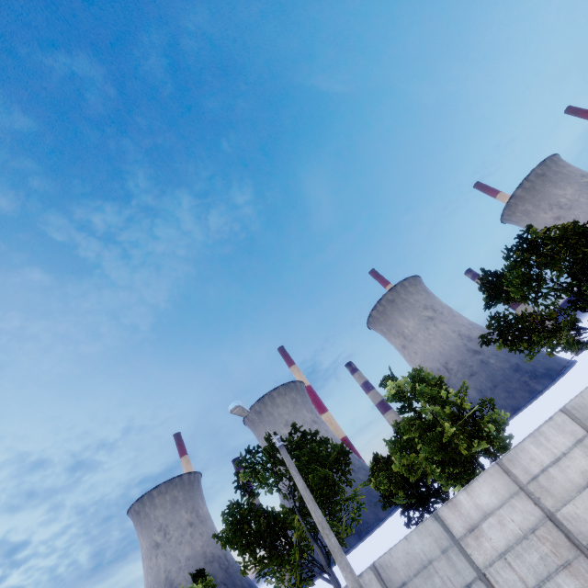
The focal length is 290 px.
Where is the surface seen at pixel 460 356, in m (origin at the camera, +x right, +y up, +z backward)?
(43.71, -16.50, -77.06)

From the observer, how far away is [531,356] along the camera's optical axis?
14.6 metres

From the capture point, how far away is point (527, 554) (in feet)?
30.1

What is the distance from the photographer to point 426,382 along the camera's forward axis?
1402 cm

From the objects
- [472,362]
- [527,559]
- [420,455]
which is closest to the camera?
[527,559]

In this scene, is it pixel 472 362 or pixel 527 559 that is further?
pixel 472 362

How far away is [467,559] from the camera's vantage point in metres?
9.59

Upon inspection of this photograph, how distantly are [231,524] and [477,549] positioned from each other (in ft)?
30.2

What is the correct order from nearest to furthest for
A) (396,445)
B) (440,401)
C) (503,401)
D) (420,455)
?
(440,401) → (420,455) → (396,445) → (503,401)

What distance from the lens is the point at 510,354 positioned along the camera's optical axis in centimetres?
7269

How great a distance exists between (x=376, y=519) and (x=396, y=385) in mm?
71904

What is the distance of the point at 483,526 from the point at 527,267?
12514 mm

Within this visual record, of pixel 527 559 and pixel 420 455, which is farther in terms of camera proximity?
pixel 420 455

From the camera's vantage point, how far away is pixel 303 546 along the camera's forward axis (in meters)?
16.4

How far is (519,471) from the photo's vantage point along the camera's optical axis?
1005cm

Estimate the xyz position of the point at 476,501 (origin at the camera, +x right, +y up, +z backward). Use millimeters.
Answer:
(6295, -7151, -10148)

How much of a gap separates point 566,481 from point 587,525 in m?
1.14

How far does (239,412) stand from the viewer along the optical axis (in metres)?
11.3

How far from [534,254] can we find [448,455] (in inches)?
405

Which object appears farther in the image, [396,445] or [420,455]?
[396,445]

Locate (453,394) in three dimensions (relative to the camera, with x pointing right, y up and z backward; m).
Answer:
(7.18, -4.53, -13.25)

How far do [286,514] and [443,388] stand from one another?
977 cm

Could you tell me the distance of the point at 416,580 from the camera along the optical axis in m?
9.87
